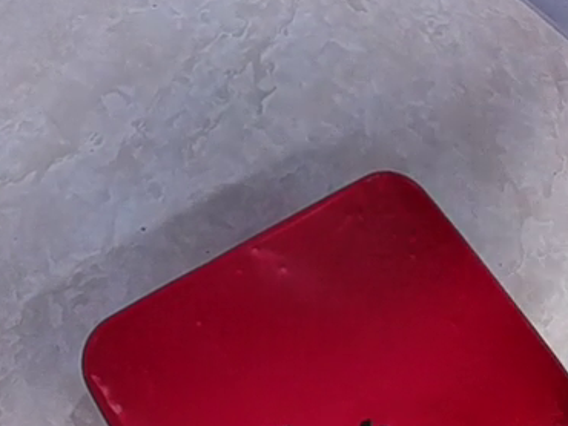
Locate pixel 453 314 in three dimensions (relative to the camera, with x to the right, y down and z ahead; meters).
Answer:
(0.079, 0.049, 0.244)

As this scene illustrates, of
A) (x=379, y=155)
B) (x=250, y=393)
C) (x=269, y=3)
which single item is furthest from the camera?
(x=269, y=3)

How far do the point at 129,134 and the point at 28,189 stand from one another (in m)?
0.072

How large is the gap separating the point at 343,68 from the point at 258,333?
236 millimetres

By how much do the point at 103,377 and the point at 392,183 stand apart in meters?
0.166

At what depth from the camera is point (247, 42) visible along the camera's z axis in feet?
1.258

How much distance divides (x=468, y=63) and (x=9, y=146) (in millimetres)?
357

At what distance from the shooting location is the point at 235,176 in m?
0.330

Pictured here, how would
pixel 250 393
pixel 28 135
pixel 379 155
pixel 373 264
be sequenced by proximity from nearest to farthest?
pixel 250 393 < pixel 373 264 < pixel 28 135 < pixel 379 155

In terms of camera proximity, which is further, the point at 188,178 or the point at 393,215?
the point at 188,178

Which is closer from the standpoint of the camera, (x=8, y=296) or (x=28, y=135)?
(x=8, y=296)

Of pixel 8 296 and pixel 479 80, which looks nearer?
pixel 8 296

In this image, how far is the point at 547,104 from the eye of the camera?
42.4 cm

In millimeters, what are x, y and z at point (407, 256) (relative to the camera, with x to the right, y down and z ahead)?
(59, 21, 254)

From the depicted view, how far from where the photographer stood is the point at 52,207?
29.6 cm

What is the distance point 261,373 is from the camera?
21.7 cm

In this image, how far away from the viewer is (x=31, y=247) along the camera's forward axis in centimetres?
28.2

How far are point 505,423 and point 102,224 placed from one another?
235mm

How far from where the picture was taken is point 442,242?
0.856 feet

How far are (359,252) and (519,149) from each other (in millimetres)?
215

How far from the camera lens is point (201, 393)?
0.684ft

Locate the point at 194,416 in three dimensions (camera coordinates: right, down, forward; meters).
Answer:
(-0.036, 0.081, 0.204)

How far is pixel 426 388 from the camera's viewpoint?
8.88 inches
